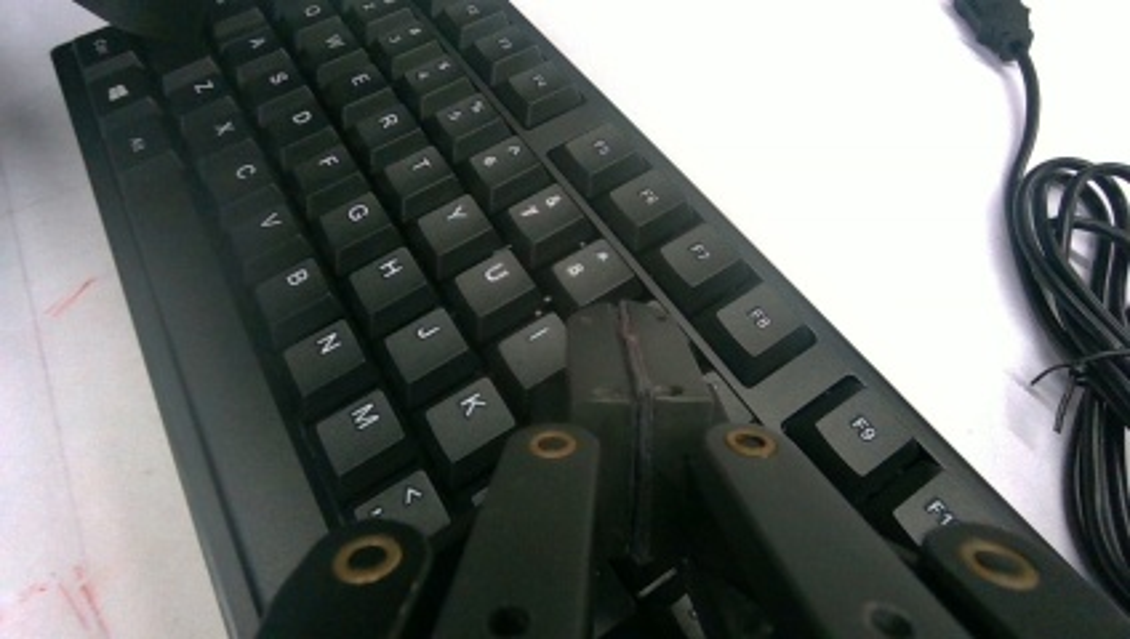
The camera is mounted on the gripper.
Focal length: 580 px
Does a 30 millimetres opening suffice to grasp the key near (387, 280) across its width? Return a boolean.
true
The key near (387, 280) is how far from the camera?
127 millimetres
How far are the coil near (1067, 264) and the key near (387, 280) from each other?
163 millimetres
